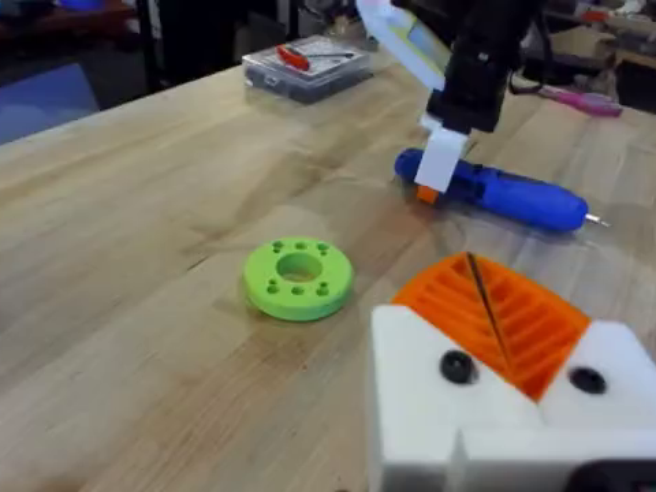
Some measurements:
Question: Depth estimate for pixel <264, 59>, please.
1: 1426 mm 2: 5080 mm 3: 2691 mm 4: 755 mm
Answer: 4

Question: Distance from camera to pixel <196, 306> minus distance to pixel <107, 448>: what is it?
1: 431 mm 2: 96 mm 3: 204 mm
Answer: 2

Question: How far into the scene is pixel <55, 230>, counting from the camera?
1: 458 mm 2: 283 mm
Answer: 1

